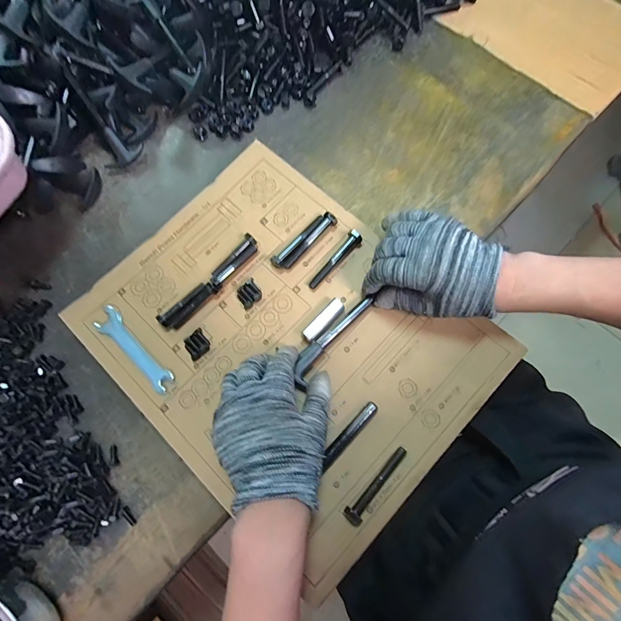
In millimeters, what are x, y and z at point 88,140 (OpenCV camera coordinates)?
(-311, -236, 497)

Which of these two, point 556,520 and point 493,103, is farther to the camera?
point 493,103

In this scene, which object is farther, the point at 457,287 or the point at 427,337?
the point at 427,337

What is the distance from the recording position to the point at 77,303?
38.2 centimetres

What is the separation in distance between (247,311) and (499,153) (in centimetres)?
36.2

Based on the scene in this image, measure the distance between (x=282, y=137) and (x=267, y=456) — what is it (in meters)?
0.40

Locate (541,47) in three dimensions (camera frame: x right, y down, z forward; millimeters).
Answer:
(305, -346, 476)

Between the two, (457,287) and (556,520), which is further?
(457,287)

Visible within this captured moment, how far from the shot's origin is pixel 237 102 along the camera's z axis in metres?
0.48

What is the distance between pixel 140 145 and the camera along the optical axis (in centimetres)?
47.1

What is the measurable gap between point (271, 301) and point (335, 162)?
0.21 m

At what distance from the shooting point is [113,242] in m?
0.44

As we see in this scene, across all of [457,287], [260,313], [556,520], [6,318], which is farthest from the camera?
[6,318]

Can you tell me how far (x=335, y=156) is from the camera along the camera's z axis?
0.46m

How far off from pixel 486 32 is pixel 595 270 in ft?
1.34

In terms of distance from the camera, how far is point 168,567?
1.055ft

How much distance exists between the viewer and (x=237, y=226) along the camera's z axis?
40.0 centimetres

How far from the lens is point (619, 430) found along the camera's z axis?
1156 millimetres

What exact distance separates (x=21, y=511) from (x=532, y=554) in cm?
42.4

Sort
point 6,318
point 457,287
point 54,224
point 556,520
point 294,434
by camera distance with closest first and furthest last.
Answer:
1. point 556,520
2. point 294,434
3. point 457,287
4. point 6,318
5. point 54,224

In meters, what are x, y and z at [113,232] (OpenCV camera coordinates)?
(-0.250, -0.097, 0.445)

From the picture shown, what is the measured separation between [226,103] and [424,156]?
27.5 centimetres

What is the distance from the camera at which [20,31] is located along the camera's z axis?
42.1cm
